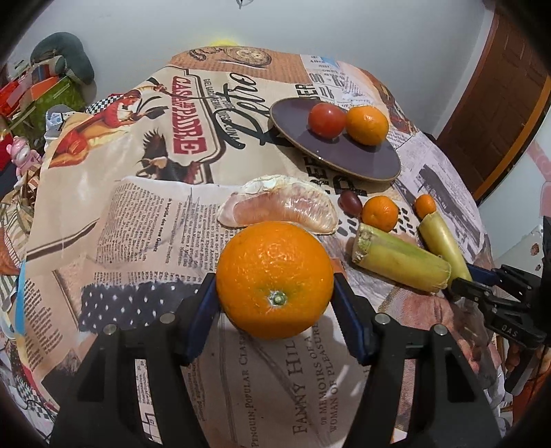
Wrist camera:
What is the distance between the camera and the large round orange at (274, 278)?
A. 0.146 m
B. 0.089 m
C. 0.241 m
B
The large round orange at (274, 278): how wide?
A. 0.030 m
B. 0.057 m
B
